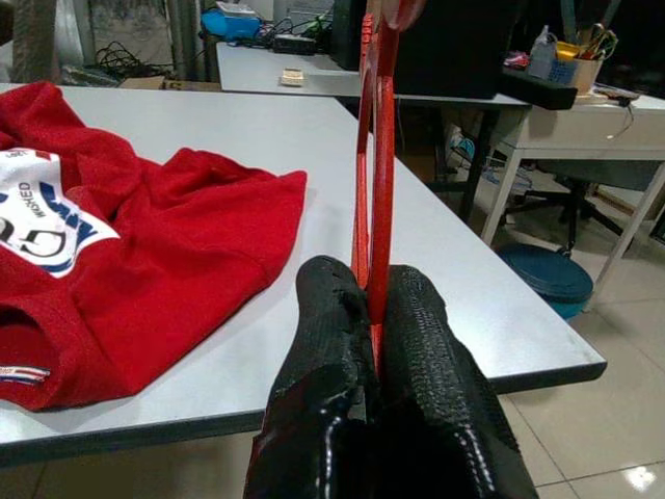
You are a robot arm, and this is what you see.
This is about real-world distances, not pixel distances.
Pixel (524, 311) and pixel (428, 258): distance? 3.4 inches.
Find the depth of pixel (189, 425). 8.0 inches.
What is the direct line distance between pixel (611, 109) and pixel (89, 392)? 47.7 inches.
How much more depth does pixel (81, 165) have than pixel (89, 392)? 7.1 inches.
